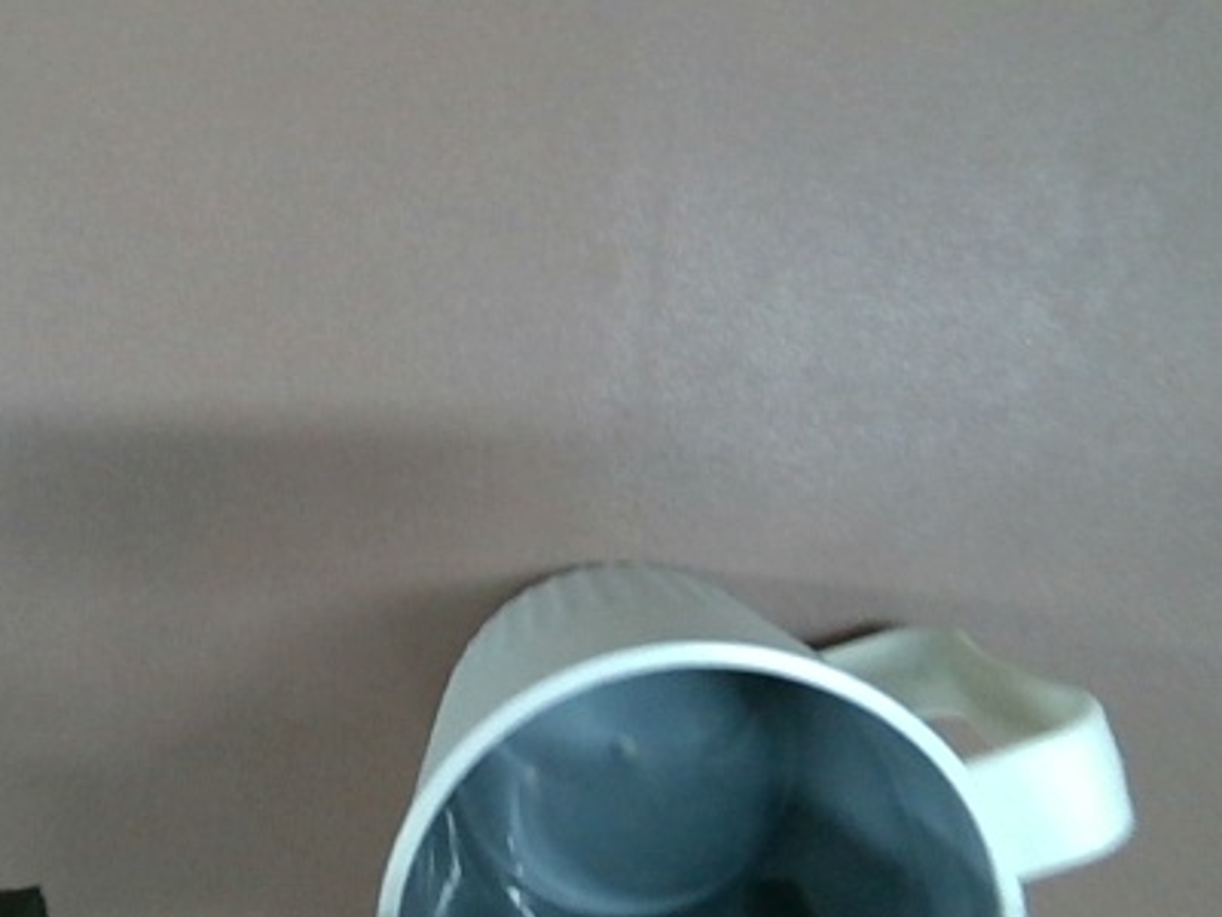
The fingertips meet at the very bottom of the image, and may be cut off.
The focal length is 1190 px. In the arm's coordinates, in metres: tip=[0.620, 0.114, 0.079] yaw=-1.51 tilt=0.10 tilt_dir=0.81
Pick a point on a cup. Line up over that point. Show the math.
Cup: at (640, 756)
Spot straight below the gripper: (397, 909)
Offset right in the picture ≈ 0.038 m
Offset up in the picture ≈ 0.004 m
Picture right, in the arm's axes = (cos(yaw), sin(yaw)) = (cos(-1.51), sin(-1.51)) = (0.061, -0.998)
Picture up, in the arm's axes = (-sin(yaw), cos(yaw)) = (0.998, 0.061)
Move = offset right × picture right + offset up × picture up = 0.038 × (0.061, -0.998) + 0.004 × (0.998, 0.061) = (0.006, -0.038) m
Goal = tip + move = (0.620, 0.114) + (0.006, -0.038) = (0.626, 0.076) m
Length of the move = √(0.006² + (-0.038)²) = 0.038 m
Lined up to begin with (within 0.02 m)? 0.038 ≥ 0.02, so no
